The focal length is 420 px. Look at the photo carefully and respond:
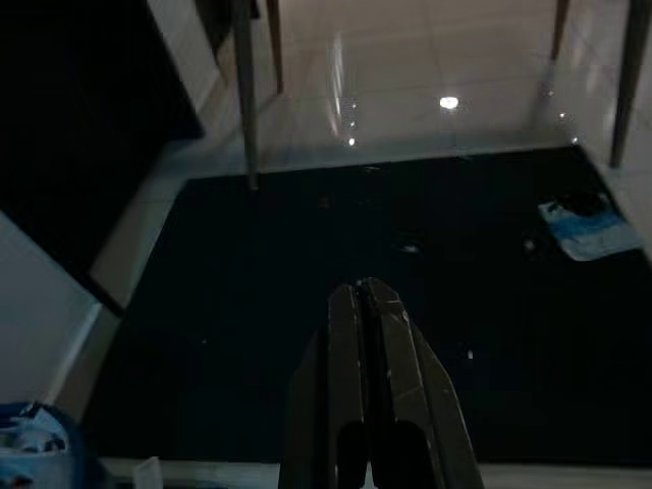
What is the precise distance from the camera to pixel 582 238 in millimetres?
981

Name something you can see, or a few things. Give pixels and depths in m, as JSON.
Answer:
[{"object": "wrapper", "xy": [590, 225], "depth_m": 0.997}]

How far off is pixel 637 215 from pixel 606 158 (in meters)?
0.216

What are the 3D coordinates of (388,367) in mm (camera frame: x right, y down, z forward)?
(11, 22, 74)

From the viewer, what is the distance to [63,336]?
91.0 cm

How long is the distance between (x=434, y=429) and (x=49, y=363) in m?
1.032

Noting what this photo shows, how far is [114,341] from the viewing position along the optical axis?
3.376ft

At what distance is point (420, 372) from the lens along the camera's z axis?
7.6 cm

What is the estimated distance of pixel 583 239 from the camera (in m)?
0.978

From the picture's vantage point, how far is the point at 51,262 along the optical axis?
0.889 m

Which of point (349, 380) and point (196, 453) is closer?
point (349, 380)

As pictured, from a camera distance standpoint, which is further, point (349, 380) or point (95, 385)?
point (95, 385)

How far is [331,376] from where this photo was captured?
2.86 inches

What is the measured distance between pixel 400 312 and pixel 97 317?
1.077 meters

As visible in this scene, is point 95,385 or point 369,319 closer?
point 369,319

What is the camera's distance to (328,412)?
69 mm

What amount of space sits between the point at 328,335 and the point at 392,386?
0.017m

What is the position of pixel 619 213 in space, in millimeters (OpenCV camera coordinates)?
(710, -73, 1016)
